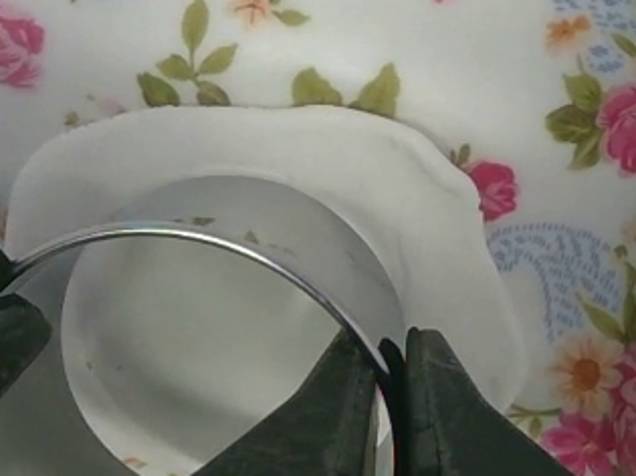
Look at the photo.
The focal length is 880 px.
Is the surface at (x=65, y=456) less than 0.093 metres out from the lens?
No

I want to know how far the surface at (x=513, y=97) is from the surface at (x=103, y=432). Report lengths in m.
0.099

Tell me the distance from the camera to the surface at (x=265, y=232). Report lengths in m.
0.156

Estimate the camera's range to the surface at (x=275, y=21). Report lengths in m.
0.152

How far away from the viewer does the surface at (x=515, y=303) sit? Report lengths in m.
0.161

Distance of the surface at (x=513, y=97) from the lens? Report lengths in m.
0.149

Check: the surface at (x=103, y=432) nearer than 0.11 metres to camera?
No

